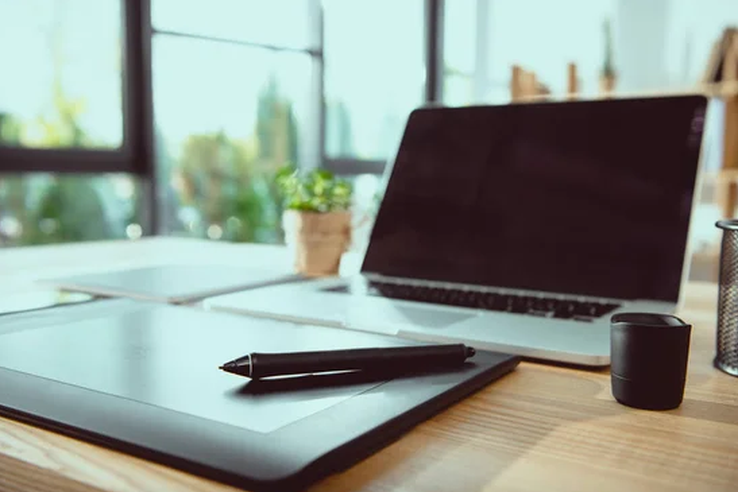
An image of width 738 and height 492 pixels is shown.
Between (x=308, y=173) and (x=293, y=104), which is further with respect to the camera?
(x=293, y=104)

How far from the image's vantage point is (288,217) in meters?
1.22

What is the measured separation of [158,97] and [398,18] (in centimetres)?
205

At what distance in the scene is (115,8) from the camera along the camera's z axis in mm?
2209

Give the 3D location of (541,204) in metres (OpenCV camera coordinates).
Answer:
(0.24, -0.06, 0.97)

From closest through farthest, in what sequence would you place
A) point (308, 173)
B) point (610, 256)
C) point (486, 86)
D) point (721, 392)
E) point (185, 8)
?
point (721, 392) < point (610, 256) < point (308, 173) < point (185, 8) < point (486, 86)

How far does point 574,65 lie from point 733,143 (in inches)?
32.4

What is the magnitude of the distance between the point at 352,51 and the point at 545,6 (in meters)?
1.19

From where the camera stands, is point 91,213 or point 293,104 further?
point 293,104

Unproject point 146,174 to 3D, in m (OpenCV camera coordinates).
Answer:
(-0.72, -0.23, 2.25)

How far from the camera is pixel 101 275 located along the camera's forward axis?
1.06m

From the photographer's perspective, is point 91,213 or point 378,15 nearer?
point 91,213

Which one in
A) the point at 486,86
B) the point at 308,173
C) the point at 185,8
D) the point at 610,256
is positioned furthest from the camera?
the point at 486,86

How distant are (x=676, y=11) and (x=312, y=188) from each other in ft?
9.64

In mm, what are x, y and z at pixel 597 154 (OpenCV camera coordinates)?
(313, -126, 962)

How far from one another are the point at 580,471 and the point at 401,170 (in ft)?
2.39

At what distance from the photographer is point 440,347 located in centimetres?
58

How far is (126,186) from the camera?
227 cm

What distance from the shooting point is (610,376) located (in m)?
0.58

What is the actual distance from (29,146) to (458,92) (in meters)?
2.98

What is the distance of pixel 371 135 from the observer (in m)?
3.71

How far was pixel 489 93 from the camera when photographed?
4271mm

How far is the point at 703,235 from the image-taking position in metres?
3.22
